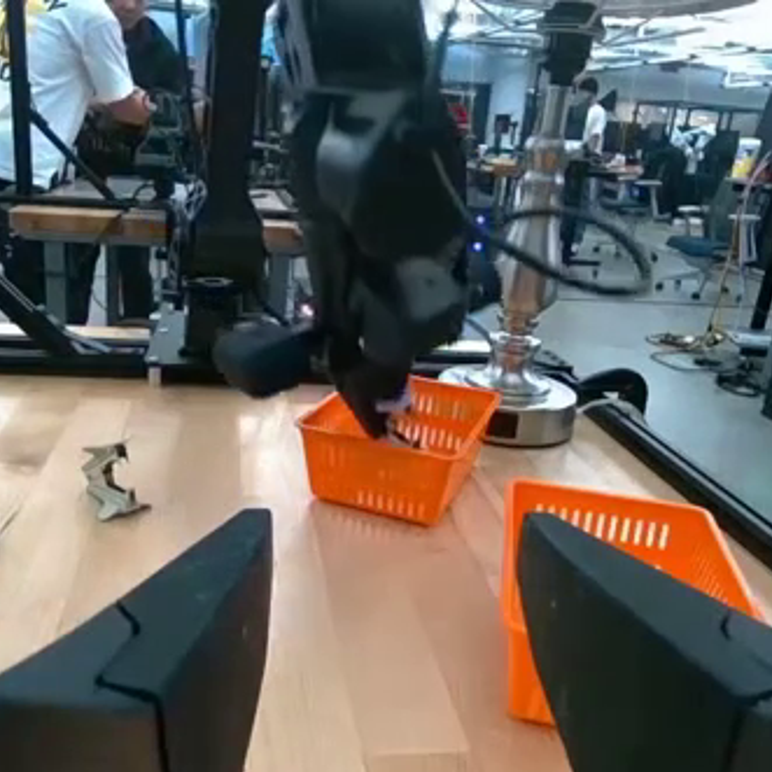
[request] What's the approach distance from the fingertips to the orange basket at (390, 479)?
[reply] The fingertips would draw level with the orange basket at (390, 479) after a forward move of 35.3cm.
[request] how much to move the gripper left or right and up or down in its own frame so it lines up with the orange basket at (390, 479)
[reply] To line the gripper up with the orange basket at (390, 479) in its own frame, it should move 2.6cm to the right and 15.5cm down.
